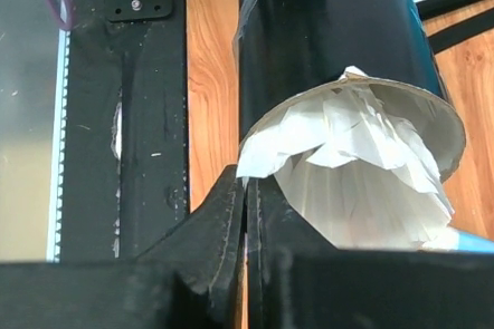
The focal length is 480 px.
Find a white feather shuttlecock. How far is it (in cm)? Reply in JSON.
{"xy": [347, 157], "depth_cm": 11.8}
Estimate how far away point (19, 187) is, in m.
0.452
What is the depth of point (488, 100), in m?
0.440
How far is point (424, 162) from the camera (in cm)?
12.7
